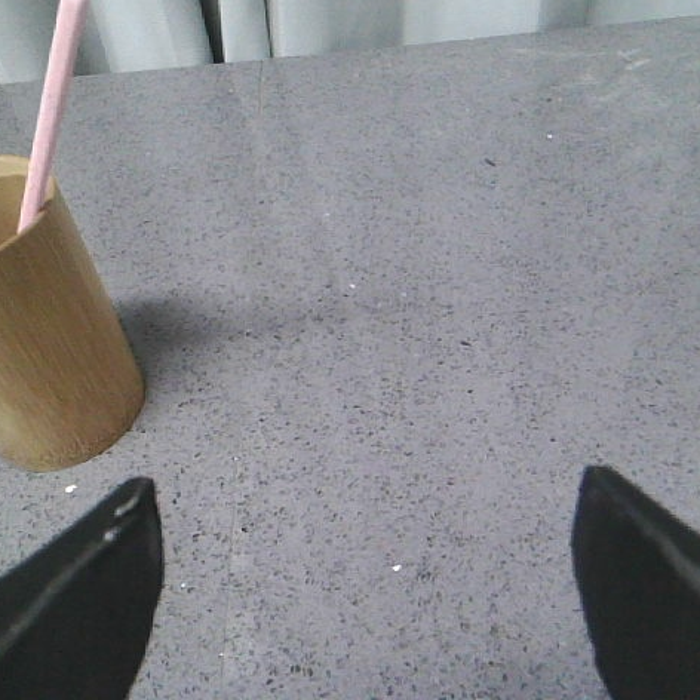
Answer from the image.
Estimate the gripper-frame move that brings the fingertips to the chopstick at pixel [49, 100]. Give it in cm. Round it. Answer in a sentence.
Answer:
The TCP reaches the chopstick at pixel [49, 100] after a tool-frame translation of 11 cm left, 5 cm up and 17 cm forward.
